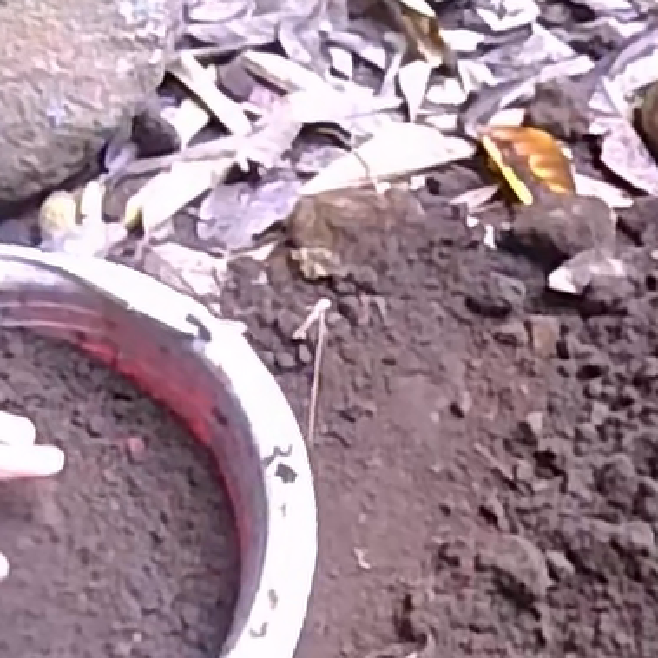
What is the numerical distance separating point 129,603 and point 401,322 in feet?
0.91

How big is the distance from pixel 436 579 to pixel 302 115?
1.099 ft

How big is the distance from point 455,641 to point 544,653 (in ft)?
0.15

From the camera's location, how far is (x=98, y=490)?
517 mm

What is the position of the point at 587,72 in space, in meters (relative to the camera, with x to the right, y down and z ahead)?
(0.182, -0.182, 0.805)

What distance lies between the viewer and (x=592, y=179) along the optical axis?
2.581 feet

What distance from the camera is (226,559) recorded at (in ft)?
1.73

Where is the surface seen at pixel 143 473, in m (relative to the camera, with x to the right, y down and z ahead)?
(-0.085, 0.065, 0.536)

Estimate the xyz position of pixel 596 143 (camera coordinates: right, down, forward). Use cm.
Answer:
(18.2, -12.8, 78.4)

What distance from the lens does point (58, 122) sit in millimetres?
691

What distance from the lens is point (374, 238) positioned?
0.71 meters

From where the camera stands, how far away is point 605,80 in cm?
80.5

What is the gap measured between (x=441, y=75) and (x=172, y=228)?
0.767 feet

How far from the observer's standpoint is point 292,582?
46.7 cm

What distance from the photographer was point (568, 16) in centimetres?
85.0

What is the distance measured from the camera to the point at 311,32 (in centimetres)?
83.0

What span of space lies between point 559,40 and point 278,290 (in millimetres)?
302

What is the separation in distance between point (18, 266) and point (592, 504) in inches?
12.56
